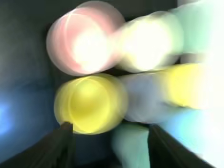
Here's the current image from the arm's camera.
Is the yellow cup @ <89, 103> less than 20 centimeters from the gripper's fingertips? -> yep
